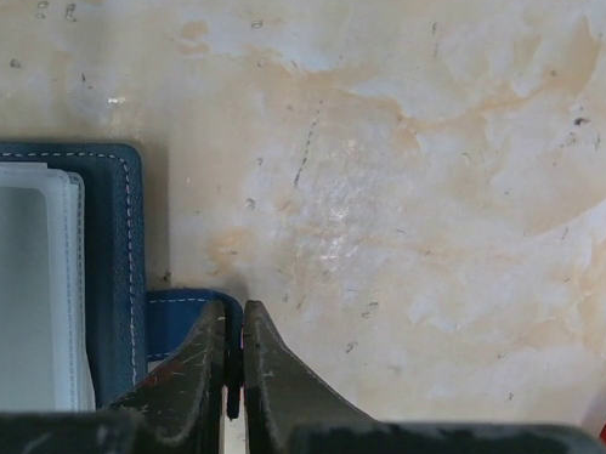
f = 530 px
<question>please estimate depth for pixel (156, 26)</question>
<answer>About 13.2cm.</answer>
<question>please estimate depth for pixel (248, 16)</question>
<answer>About 13.6cm.</answer>
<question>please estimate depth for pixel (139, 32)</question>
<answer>About 13.1cm.</answer>
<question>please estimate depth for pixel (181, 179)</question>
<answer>About 14.2cm.</answer>
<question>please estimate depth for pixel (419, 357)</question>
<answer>About 17.1cm.</answer>
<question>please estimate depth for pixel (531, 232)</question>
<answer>About 16.9cm.</answer>
